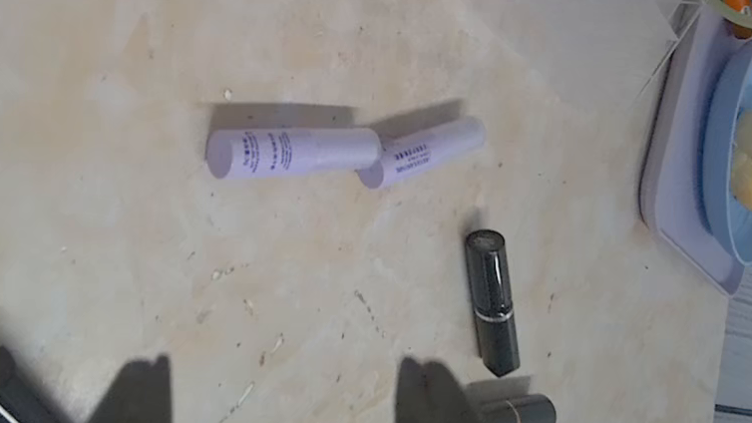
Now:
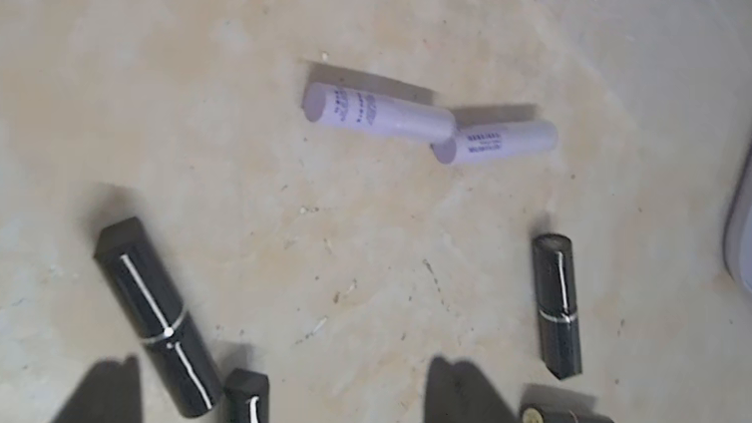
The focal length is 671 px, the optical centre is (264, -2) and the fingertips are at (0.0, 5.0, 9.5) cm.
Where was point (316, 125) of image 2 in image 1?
[224, 180]
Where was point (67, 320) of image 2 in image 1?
out of view
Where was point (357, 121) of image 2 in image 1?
[271, 168]
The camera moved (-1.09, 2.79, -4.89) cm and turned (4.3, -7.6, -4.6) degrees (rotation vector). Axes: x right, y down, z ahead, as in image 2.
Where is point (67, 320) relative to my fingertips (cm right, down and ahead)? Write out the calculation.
Match in image 1: out of view, so can't triangulate
Depth by eye ≈ 23.9 cm
Right of the camera ≈ -7.1 cm
Down from the camera ≈ 10.7 cm
Offset = (right, down, depth) − fingertips = (-7.1, 10.7, 23.9) − (0.0, 5.0, 9.5) = (-7.1, 5.7, 14.4) cm
Between the fingers? no
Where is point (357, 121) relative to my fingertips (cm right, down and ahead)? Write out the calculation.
Match in image 1: (271, 168)
Lens distortion: small
Corrected for the turn = (271, 168) rotated by (-4.3, 7.6, 4.6) degrees = (346, 228)
Shift in y = 228 − 121 = 107 px
Pixels from centre = 228 − (-2) = 230 px
Depth = (focal length × move down − pixels from centre × move ahead) ÷ shift = (671 × 2.79 − 230 × (-4.89)) ÷ 107 = (1872.09 − (-1124.7)) ÷ 107 = 2996.79 ÷ 107 = 28.0 cm
Right of the camera ≈ 3.9 cm
Down from the camera ≈ 4.7 cm
Offset = (right, down, depth) − fingertips = (3.9, 4.7, 28.0) − (0.0, 5.0, 9.5) = (3.9, -0.3, 18.5) cm
Between the fingers? no
